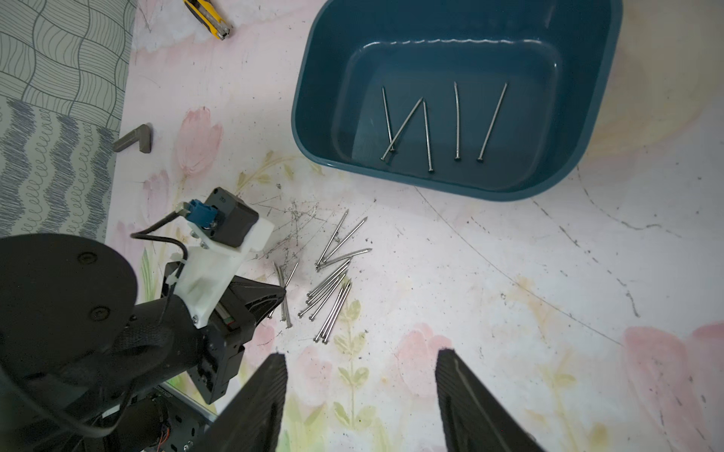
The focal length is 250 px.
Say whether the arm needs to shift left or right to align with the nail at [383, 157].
Right.

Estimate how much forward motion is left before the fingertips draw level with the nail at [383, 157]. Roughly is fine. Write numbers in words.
Twenty-one centimetres.

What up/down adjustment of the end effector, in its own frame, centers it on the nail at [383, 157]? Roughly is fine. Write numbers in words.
Up by two centimetres.

